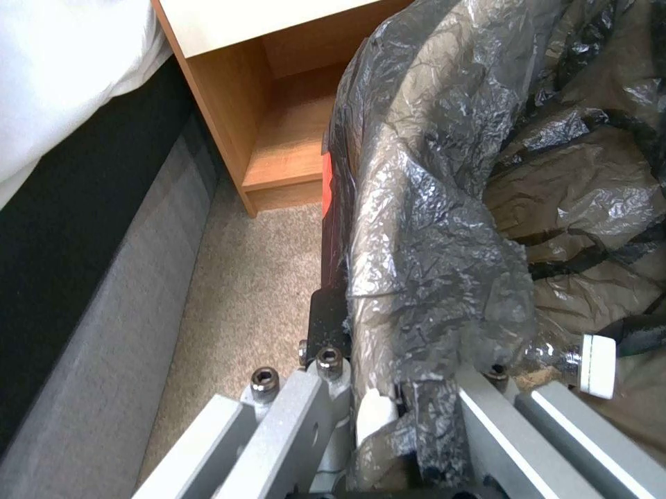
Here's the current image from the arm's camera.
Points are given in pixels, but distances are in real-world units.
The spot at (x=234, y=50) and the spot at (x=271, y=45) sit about 16 centimeters from each other.
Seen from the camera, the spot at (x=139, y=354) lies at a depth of 52 centimeters.
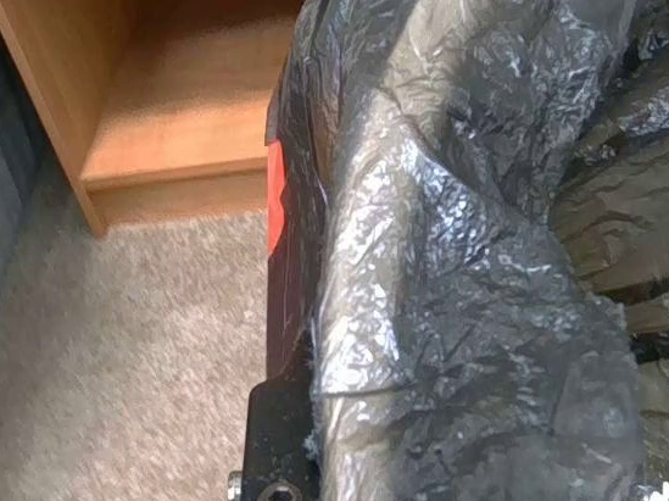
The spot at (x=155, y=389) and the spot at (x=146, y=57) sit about 33 centimeters from each other.
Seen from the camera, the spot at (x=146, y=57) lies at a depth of 73 centimeters.
